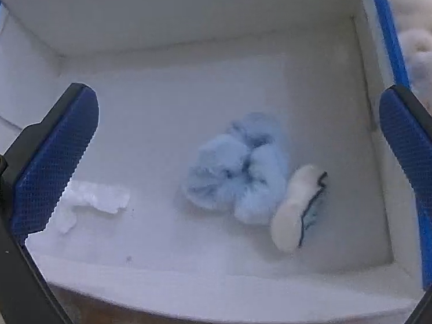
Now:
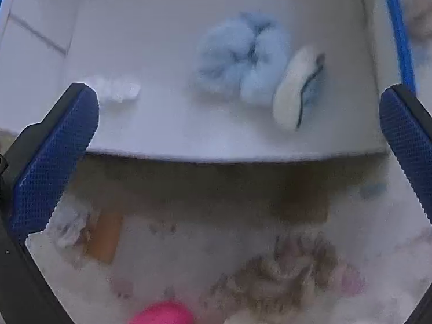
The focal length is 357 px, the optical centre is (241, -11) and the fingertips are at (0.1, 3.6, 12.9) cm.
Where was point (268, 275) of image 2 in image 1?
out of view
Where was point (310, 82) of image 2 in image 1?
[311, 206]
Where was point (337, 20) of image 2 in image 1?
[340, 129]
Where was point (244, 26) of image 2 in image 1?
[237, 142]
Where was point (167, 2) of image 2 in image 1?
[152, 98]
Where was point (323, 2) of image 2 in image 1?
[325, 106]
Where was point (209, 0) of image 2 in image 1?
[198, 99]
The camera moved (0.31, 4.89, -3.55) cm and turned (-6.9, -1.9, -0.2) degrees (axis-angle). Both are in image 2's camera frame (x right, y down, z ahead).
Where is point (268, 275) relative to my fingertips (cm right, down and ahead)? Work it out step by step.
Match in image 1: out of view, so can't triangulate
Estimated depth ≈ 19.3 cm
Right of the camera ≈ 2.0 cm
Down from the camera ≈ 20.3 cm
Offset = (right, down, depth) - fingertips = (2.0, 20.3, 19.3) - (0.1, 3.6, 12.9) = (1.9, 16.7, 6.4) cm
If I closed now, would that point be between the fingertips? no
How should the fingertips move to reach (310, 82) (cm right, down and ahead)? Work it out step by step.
Match in image 1: (311, 206)
Lens distortion: too large to triangulate
Estimated depth ≈ 24.6 cm
Right of the camera ≈ 4.9 cm
Down from the camera ≈ 6.7 cm
Offset = (right, down, depth) - fingertips = (4.9, 6.7, 24.6) - (0.1, 3.6, 12.9) = (4.8, 3.1, 11.7) cm
If I closed now, would that point be between the fingertips? no
